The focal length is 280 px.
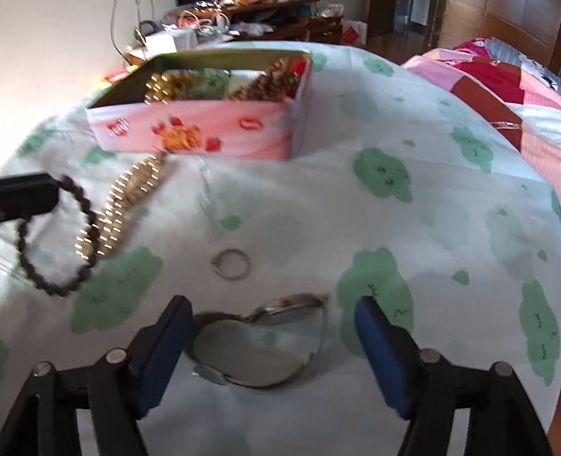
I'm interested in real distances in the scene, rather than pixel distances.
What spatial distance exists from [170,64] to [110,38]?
1.264 meters

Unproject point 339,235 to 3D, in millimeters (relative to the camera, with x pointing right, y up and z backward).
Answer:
(35, -5, -165)

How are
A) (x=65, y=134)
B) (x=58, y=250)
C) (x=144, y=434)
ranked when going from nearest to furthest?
(x=144, y=434), (x=58, y=250), (x=65, y=134)

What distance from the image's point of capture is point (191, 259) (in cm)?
15.6

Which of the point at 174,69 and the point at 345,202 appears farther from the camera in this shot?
the point at 174,69

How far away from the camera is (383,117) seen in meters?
0.250

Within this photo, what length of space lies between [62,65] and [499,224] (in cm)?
163.4

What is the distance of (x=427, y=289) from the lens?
0.141m

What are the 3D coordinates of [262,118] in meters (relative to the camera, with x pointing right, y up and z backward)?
(-0.012, 0.075, -0.182)

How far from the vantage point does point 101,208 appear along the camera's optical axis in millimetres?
179

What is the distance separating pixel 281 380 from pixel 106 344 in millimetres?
93

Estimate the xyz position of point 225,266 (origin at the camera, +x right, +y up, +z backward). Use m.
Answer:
(-0.031, -0.021, -0.153)

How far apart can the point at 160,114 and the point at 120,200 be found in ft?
0.238

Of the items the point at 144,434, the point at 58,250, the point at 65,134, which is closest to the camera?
the point at 144,434

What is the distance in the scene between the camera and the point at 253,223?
0.171 metres

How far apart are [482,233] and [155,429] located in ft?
0.749

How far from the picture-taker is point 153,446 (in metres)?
0.088

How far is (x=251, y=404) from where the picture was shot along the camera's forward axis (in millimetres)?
106

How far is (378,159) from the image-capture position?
20.9cm

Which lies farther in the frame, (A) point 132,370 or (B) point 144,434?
(B) point 144,434

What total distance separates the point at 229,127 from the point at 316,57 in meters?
0.245

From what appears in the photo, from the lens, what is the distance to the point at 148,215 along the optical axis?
0.575ft

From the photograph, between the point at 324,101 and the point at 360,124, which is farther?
the point at 324,101
